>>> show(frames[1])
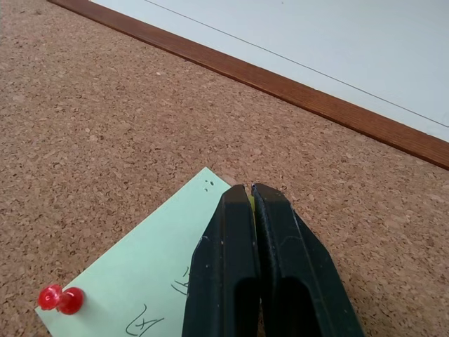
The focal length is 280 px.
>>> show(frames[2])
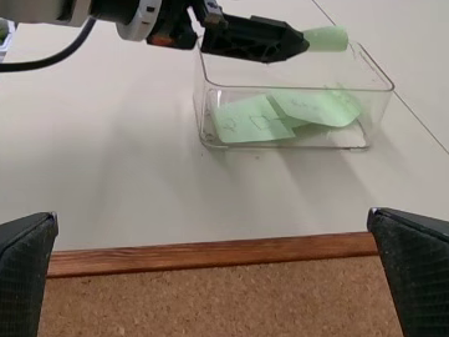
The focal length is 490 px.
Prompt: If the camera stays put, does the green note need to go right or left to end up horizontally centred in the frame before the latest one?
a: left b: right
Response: b

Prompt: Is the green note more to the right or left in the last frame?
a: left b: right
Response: b

